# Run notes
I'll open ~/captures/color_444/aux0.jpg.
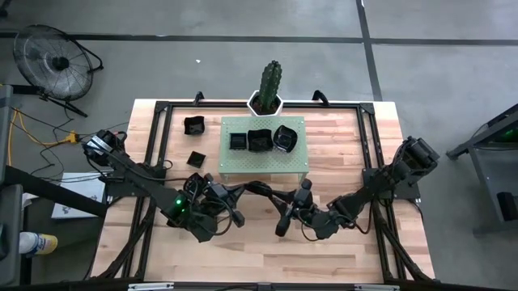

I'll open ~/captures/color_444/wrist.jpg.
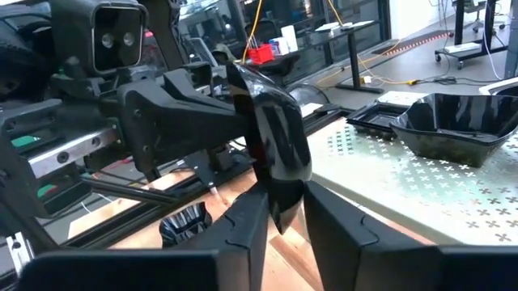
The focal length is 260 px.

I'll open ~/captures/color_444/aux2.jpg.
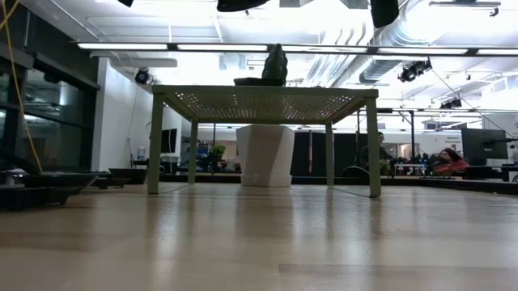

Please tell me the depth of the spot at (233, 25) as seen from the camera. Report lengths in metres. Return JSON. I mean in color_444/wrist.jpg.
{"answer_m": 3.50}
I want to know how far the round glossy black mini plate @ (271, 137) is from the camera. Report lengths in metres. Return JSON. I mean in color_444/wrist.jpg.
{"answer_m": 0.10}
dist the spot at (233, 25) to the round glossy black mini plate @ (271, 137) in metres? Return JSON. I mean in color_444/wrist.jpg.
{"answer_m": 3.78}
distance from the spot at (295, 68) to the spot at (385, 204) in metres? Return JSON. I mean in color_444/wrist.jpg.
{"answer_m": 4.11}
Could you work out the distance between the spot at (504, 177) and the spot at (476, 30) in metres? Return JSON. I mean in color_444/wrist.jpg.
{"answer_m": 4.51}
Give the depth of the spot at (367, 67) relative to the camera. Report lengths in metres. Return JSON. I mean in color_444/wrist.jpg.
{"answer_m": 3.99}
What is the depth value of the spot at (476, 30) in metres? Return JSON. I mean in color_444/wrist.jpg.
{"answer_m": 3.48}
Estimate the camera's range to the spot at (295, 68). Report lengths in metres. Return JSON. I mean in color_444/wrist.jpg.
{"answer_m": 4.11}
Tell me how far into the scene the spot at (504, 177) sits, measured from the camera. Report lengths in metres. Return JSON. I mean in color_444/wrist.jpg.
{"answer_m": 0.20}
